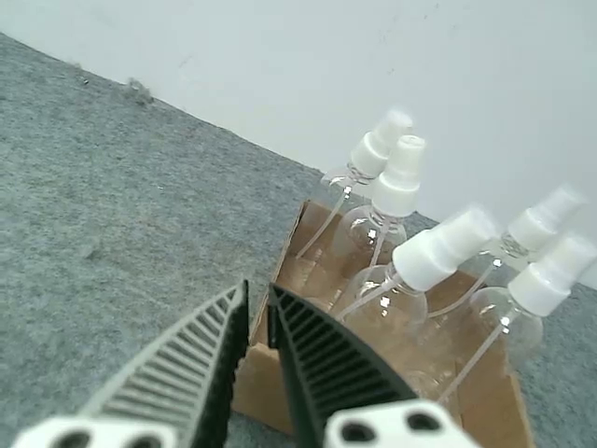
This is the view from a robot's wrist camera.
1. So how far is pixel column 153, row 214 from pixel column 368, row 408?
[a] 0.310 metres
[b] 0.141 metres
[a] 0.310 metres
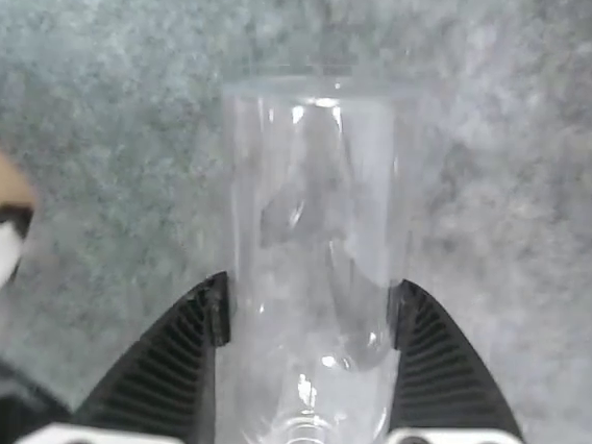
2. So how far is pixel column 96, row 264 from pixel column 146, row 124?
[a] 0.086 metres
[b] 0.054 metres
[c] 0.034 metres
[b] 0.054 metres
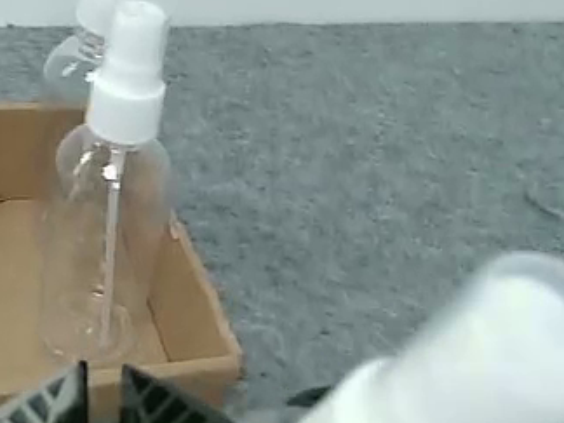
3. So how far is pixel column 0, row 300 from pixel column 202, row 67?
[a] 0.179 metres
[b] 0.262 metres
[b] 0.262 metres
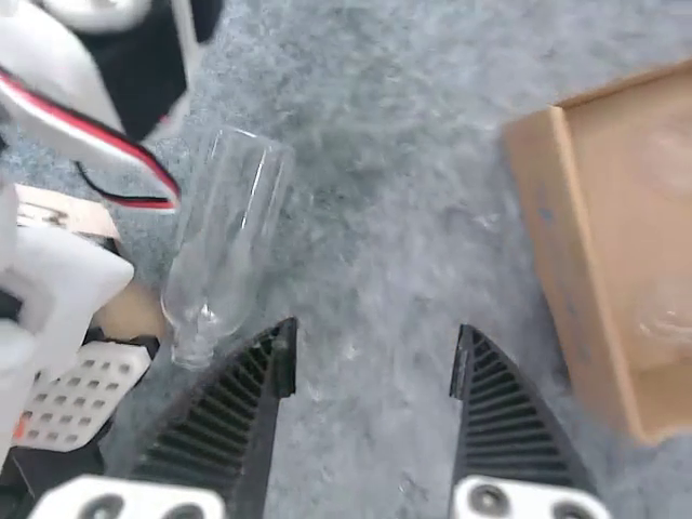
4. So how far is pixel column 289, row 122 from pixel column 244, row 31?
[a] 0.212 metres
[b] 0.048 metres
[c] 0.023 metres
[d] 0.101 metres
[b] 0.048 metres
